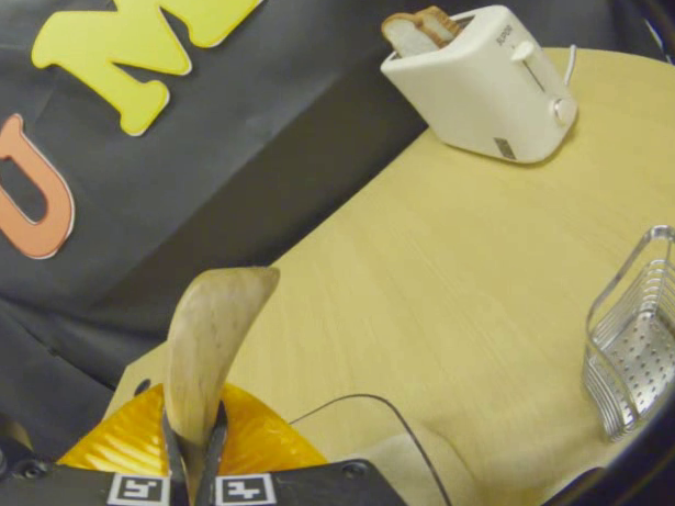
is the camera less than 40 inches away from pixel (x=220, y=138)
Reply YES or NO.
YES.
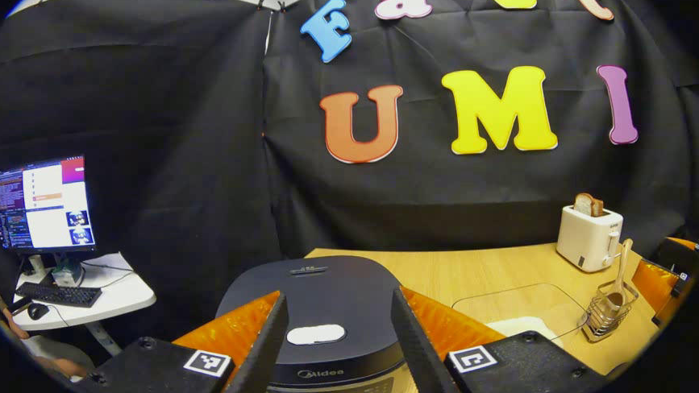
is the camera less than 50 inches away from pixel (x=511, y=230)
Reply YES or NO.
YES.
